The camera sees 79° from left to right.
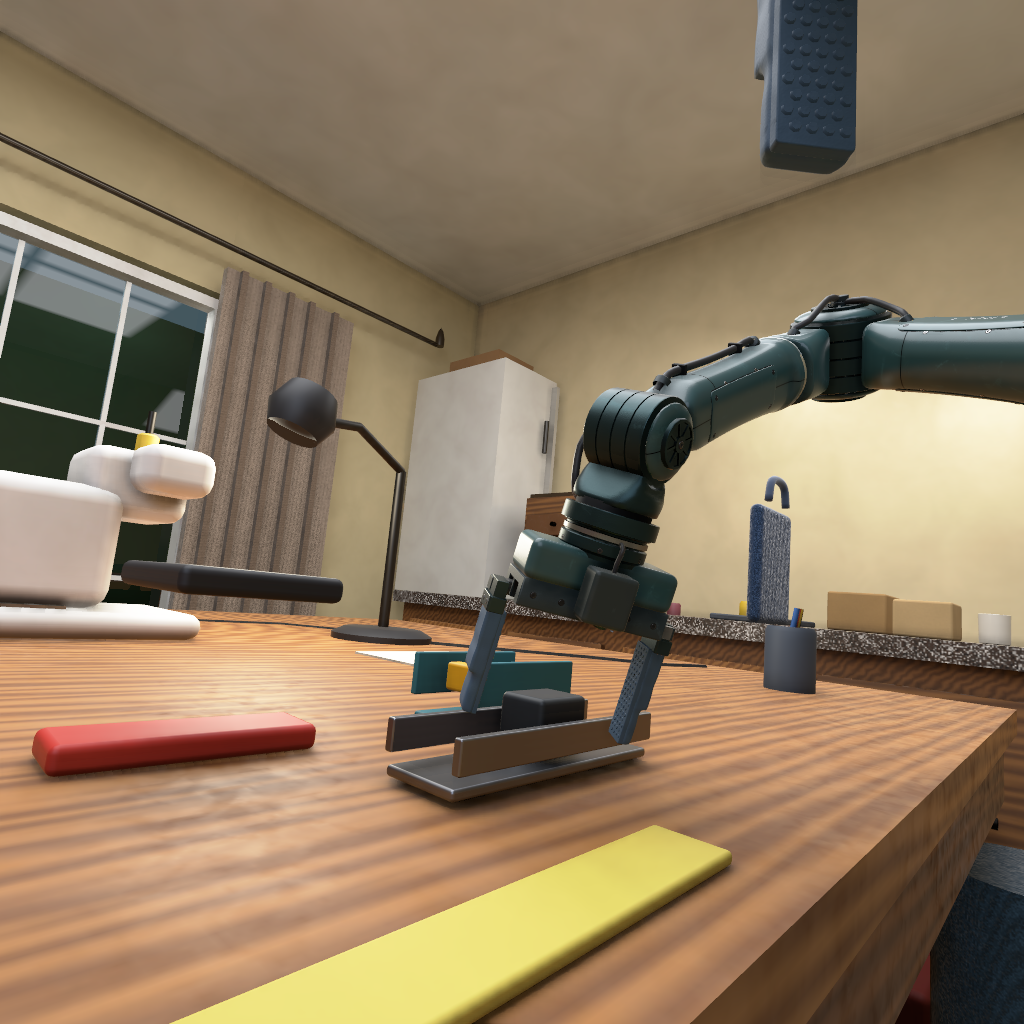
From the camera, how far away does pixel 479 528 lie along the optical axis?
3996 mm

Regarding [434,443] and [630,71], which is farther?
[434,443]

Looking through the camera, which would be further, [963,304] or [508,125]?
[508,125]

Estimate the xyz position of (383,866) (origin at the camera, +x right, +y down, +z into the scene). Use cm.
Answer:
(-6.3, 17.3, 30.3)

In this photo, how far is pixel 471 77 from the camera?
2.95 metres

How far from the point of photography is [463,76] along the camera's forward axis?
2951 millimetres

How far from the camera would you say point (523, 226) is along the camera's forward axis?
4.09 m

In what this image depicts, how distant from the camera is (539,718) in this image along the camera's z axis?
0.48 metres

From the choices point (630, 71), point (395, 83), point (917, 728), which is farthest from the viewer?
point (395, 83)

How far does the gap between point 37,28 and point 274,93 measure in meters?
1.05

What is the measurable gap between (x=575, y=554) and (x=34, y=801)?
1.126ft

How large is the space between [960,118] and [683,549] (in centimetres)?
246.9

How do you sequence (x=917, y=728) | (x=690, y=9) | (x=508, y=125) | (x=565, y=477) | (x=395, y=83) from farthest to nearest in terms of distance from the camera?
(x=565, y=477)
(x=508, y=125)
(x=395, y=83)
(x=690, y=9)
(x=917, y=728)

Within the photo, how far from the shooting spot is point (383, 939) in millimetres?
226

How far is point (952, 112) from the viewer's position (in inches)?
114.27

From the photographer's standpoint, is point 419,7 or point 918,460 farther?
point 918,460

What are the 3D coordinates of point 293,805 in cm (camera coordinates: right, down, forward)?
(-13.2, 17.7, 37.4)

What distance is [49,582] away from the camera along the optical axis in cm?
104.3

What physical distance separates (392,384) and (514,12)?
2.46 metres

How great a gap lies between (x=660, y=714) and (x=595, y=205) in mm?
3690

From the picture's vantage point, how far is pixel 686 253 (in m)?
3.97

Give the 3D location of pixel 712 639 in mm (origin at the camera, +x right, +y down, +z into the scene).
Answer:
(708, 450, 2188)

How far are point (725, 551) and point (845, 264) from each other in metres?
1.65
